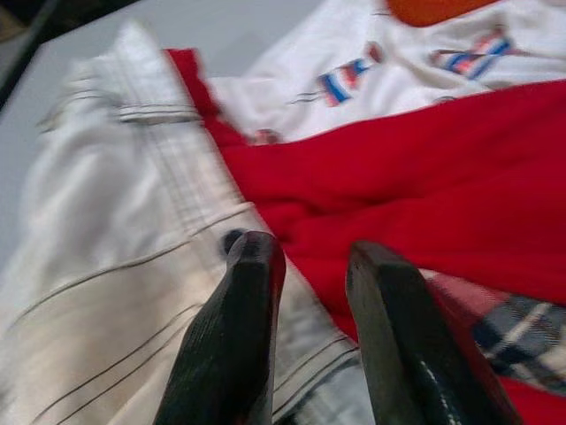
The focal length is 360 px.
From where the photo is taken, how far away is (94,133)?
0.640 feet

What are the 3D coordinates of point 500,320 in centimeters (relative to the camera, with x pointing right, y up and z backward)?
(8.6, -4.3, -14.3)

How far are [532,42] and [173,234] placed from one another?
235 mm

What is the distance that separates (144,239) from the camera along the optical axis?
18.2 cm

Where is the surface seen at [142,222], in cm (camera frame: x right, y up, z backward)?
(-7.4, -0.6, -18.7)

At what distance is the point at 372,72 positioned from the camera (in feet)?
0.860

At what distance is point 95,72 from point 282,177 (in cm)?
16.4

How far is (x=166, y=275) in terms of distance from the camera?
17.6 cm

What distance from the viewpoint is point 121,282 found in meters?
0.158

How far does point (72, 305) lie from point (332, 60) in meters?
0.245

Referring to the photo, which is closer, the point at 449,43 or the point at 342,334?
the point at 342,334

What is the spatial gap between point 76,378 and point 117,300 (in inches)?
1.28

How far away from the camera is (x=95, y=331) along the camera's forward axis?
0.138 m

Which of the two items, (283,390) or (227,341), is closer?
(227,341)

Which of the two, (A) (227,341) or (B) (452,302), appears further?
(B) (452,302)

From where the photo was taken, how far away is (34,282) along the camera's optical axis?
0.146 meters

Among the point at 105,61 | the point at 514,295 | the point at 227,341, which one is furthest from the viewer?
the point at 105,61

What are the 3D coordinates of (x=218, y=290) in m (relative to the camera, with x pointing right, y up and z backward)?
(-0.013, -0.016, -0.073)

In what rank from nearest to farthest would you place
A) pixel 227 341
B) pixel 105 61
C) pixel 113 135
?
pixel 227 341, pixel 113 135, pixel 105 61

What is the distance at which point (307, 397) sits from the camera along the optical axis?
14.4 cm

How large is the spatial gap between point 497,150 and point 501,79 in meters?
0.066

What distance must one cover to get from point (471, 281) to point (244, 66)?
10.83 inches

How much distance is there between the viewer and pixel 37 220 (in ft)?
0.542
